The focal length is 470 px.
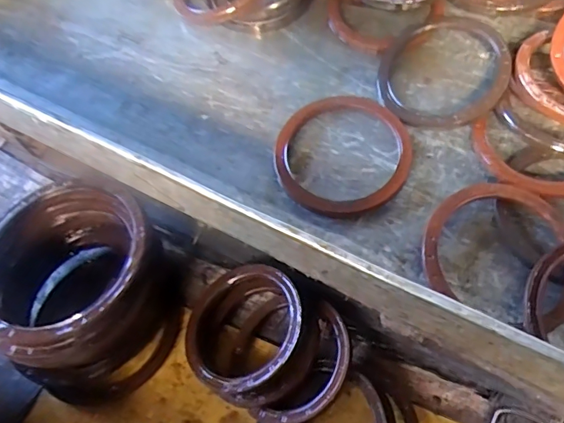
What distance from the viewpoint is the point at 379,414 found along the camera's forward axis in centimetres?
49.7

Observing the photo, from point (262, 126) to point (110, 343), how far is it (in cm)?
29.1

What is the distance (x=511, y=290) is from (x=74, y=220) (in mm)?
518

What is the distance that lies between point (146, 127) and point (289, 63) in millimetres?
196

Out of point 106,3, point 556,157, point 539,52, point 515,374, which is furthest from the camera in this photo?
point 106,3

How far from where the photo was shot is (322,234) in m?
0.498

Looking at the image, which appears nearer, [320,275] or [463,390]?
[320,275]

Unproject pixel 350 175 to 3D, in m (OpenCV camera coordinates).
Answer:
(0.081, -0.042, 0.534)

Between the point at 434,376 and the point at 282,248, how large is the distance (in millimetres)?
258

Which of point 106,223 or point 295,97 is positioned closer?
point 295,97

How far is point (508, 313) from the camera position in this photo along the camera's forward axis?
0.451 meters

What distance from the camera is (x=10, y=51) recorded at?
2.149 feet

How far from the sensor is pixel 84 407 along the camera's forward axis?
1.977 ft

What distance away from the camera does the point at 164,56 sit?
626mm

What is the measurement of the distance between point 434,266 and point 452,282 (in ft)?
0.103

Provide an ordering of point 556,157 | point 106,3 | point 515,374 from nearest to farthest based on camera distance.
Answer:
point 515,374 < point 556,157 < point 106,3

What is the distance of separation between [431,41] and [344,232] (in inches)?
11.40

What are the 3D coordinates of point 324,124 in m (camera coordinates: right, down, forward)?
(0.054, -0.105, 0.557)

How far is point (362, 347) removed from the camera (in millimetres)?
586

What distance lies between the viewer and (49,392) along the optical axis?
0.599 m

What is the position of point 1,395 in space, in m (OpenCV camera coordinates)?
(-0.337, 0.222, 0.632)

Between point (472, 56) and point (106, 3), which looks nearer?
point (472, 56)

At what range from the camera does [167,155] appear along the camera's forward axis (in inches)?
21.96
